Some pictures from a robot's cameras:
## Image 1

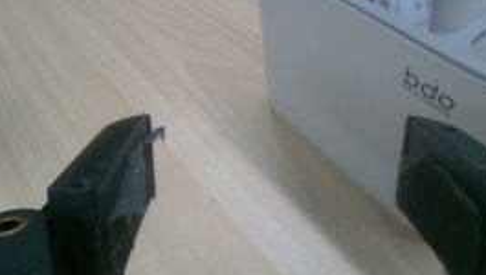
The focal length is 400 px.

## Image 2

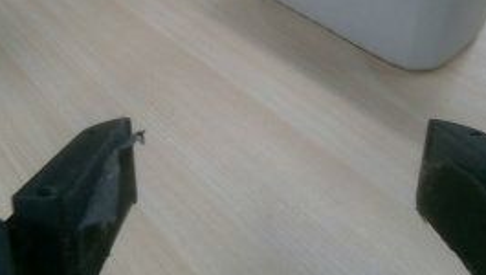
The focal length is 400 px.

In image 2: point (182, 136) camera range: 20.7 centimeters
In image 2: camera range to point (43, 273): 6.8 centimeters
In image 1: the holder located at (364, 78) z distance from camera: 15.9 centimeters
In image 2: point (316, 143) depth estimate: 19.3 centimeters
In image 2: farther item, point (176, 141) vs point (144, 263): point (176, 141)
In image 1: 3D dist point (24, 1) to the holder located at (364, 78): 35.3 centimeters
